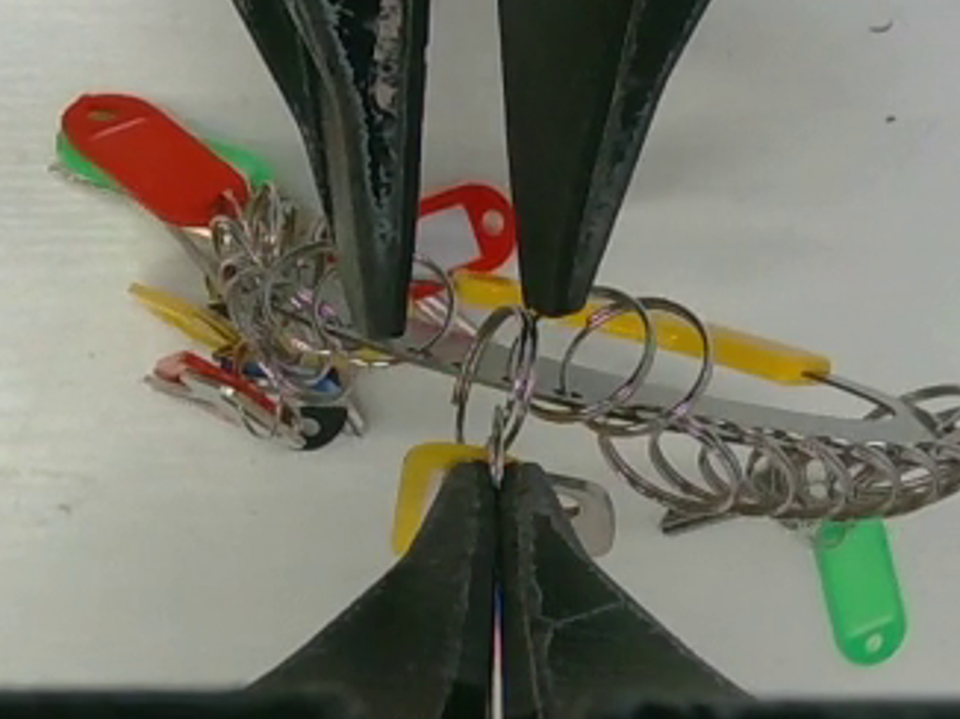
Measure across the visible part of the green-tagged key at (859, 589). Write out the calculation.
Actual span ≈ 2.1 cm
Edge pixels: (824, 599), (895, 581)
Span in the image = √((895 - 824)² + (599 - 581)²) = 73 px
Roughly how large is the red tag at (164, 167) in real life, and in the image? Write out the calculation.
Actual span ≈ 3.8 cm
Edge pixels: (79, 98), (216, 210)
Span in the image = √((216 - 79)² + (210 - 98)²) = 177 px
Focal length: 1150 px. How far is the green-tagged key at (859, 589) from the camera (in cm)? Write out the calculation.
Depth = focal length × actual span / span in the image = 1150 × 2.1 / 73 = 33.1 cm
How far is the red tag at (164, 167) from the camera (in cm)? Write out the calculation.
Depth = focal length × actual span / span in the image = 1150 × 3.8 / 177 = 24.7 cm
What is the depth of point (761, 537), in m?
0.312
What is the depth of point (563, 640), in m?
0.087
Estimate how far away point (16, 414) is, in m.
0.259
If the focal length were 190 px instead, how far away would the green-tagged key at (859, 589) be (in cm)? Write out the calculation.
Depth = focal length × actual span / span in the image = 190 × 2.1 / 73 = 5.5 cm
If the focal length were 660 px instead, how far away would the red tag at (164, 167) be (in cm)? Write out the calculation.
Depth = focal length × actual span / span in the image = 660 × 3.8 / 177 = 14.2 cm
